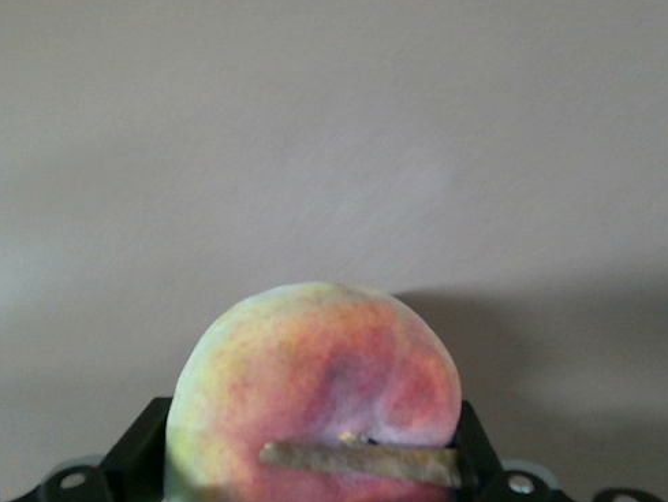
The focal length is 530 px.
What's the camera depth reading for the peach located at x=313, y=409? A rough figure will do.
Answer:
The depth is 12 centimetres.
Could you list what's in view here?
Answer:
I can see a peach with a brown stick-like piece across it, the black gripper jaws, and a plain greyish background.
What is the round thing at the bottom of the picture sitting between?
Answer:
The peach is between the two black jaws of the gripper.
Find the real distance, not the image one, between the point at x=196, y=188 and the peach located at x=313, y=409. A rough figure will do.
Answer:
Looks like 14 centimetres.
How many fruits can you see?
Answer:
There is one fruit.
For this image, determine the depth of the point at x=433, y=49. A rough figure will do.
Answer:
I'd estimate 20 centimetres.
